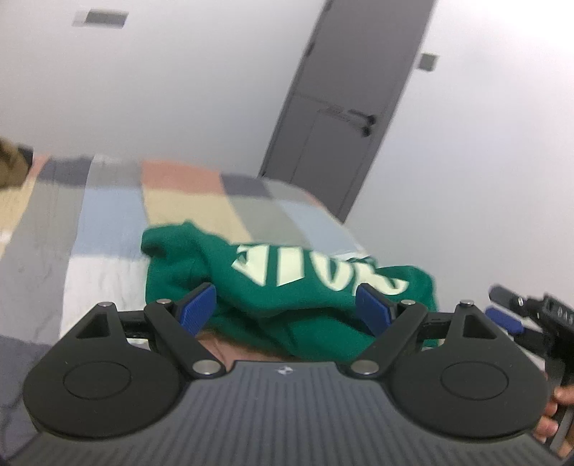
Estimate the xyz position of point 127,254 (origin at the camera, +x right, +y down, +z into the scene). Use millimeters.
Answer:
(-304, 41, 448)

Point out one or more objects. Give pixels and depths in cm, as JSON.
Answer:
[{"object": "grey door", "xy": [344, 115], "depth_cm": 138.2}, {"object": "patchwork bedspread", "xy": [108, 222], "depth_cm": 48.7}, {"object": "green sweatshirt", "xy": [287, 287], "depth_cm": 35.6}]

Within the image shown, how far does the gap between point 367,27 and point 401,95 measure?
0.535 meters

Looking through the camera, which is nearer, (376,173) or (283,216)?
(283,216)

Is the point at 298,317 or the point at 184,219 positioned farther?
the point at 184,219

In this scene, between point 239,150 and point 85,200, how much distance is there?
4.579 feet

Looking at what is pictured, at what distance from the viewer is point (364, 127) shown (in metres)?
1.292

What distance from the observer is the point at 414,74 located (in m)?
1.060

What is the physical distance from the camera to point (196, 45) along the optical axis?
120.9 cm

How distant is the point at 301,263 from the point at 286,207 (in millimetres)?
441

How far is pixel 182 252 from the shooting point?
0.360 m

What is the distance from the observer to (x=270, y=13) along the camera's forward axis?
126.7cm

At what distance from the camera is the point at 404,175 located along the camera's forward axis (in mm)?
1172

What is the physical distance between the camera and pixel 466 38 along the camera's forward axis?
31.83 inches

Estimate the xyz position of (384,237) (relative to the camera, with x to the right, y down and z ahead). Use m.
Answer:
(0.482, 0.021, 1.270)

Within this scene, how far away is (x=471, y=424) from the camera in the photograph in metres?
0.034

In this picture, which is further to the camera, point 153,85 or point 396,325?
point 153,85

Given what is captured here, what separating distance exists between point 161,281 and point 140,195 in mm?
364
